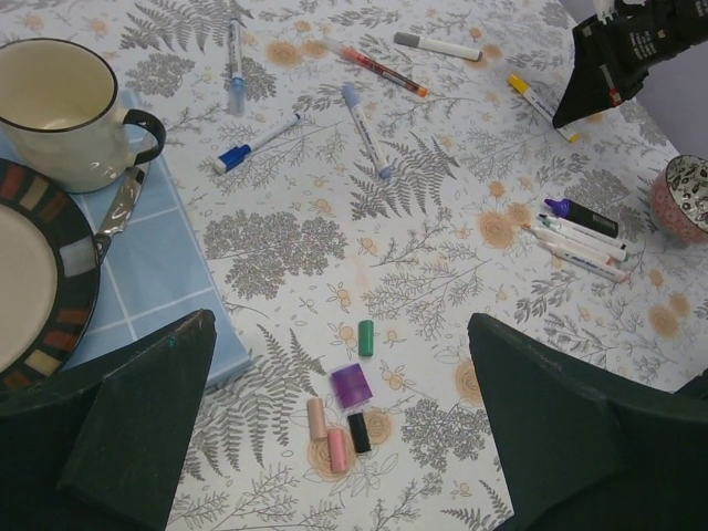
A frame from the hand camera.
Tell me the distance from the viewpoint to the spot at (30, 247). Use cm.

33.2 cm

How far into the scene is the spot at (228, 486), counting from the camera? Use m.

0.316 m

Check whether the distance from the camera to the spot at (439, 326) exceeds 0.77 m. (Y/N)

N

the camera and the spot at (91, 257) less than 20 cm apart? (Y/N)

N

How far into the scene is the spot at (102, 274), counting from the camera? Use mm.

349 mm

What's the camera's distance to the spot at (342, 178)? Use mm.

449 mm

